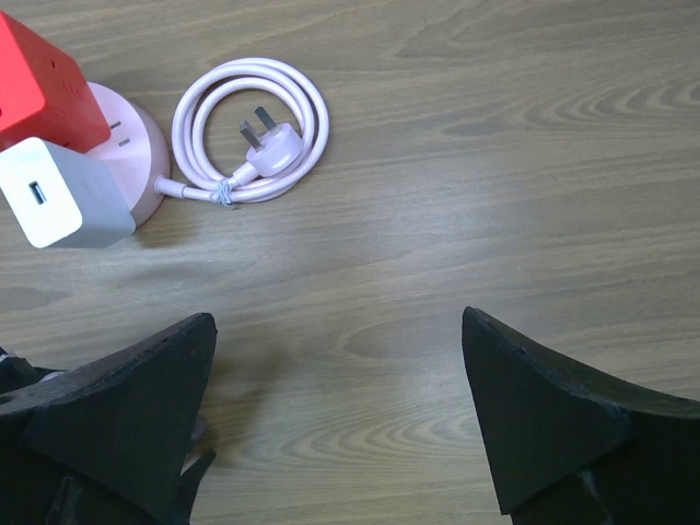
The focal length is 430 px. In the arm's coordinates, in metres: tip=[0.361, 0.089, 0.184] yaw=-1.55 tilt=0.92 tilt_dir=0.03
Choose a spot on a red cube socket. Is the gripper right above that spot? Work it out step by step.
Red cube socket: pixel (47, 101)
Going straight down, the gripper lands at: (349, 302)
Offset right in the picture ≈ -0.152 m
Offset up in the picture ≈ 0.109 m
Picture right, in the arm's axes = (cos(yaw), sin(yaw)) = (cos(-1.55), sin(-1.55)) = (0.021, -1.000)
Picture up, in the arm's axes = (-sin(yaw), cos(yaw)) = (1.000, 0.021)
Move = offset right * picture right + offset up * picture up = -0.152 * (0.021, -1.000) + 0.109 * (1.000, 0.021) = (0.106, 0.154) m
Goal = tip + move = (0.361, 0.089) + (0.106, 0.154) = (0.467, 0.243) m
Distance to move = sqrt(0.106^2 + 0.154^2) = 0.187 m
Lined up (within 0.02 m)? 0.187 >= 0.02, so no
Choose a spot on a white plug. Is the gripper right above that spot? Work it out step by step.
White plug: pixel (63, 196)
Going straight down, the gripper lands at: (349, 302)
Offset right in the picture ≈ -0.145 m
Offset up in the picture ≈ 0.060 m
Picture right, in the arm's axes = (cos(yaw), sin(yaw)) = (cos(-1.55), sin(-1.55)) = (0.021, -1.000)
Picture up, in the arm's axes = (-sin(yaw), cos(yaw)) = (1.000, 0.021)
Move = offset right * picture right + offset up * picture up = -0.145 * (0.021, -1.000) + 0.060 * (1.000, 0.021) = (0.057, 0.146) m
Goal = tip + move = (0.361, 0.089) + (0.057, 0.146) = (0.418, 0.235) m
Distance to move = sqrt(0.057^2 + 0.146^2) = 0.157 m
Lined up (within 0.02 m)? 0.157 >= 0.02, so no
